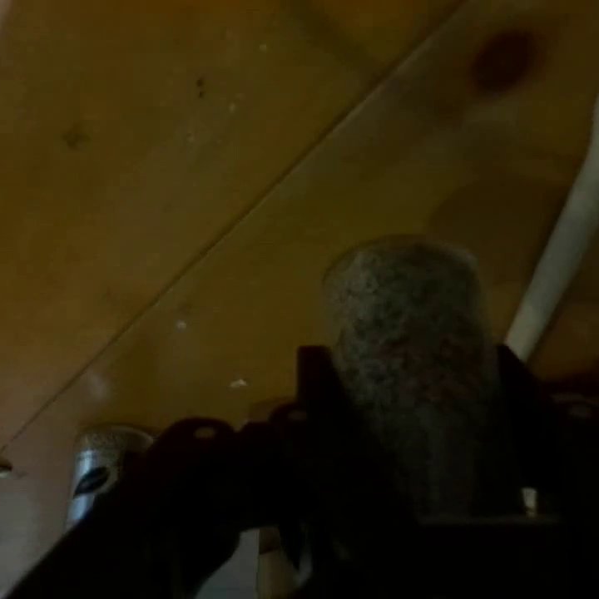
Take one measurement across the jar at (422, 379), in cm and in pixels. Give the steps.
Actual span ≈ 3.6 cm
Edge pixels: (347, 394), (497, 366)
Span in the image = √((497 - 347)² + (394 - 366)²) = 153 px
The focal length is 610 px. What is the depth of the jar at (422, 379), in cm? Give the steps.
Depth = focal length · actual span / span in the image = 610 · 3.6 / 153 = 14.4 cm
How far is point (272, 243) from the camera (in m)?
0.207
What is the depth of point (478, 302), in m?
0.152
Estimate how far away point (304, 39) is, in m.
0.142
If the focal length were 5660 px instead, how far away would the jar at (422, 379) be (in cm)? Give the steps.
Depth = focal length · actual span / span in the image = 5660 · 3.6 / 153 = 133.2 cm
